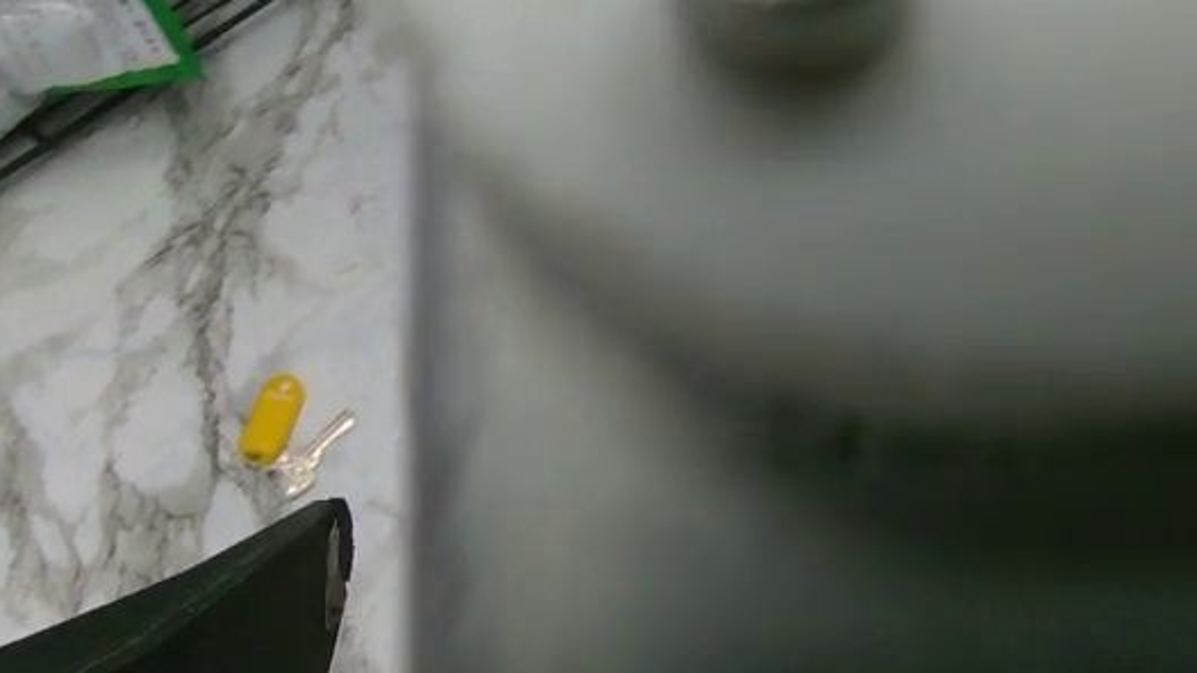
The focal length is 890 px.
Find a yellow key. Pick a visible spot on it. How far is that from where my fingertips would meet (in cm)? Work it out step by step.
Where the fingertips would meet: pixel (584, 523), depth: about 14.9 cm
Yellow key: pixel (269, 424), depth: about 43.1 cm
Ahead = object depth - fingertip depth = 43.1 - 14.9 = 28.2 cm
Right of the fingertips: about -16.5 cm
Down from the fingertips: about -1.2 cm
Distance = sqrt(ahead^2 + right^2 + down^2) = sqrt(28.2^2 + (-16.5)^2 + (-1.2)^2) = 32.7 cm
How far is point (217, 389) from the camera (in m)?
0.441
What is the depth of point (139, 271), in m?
0.464
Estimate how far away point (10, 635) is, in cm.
39.2
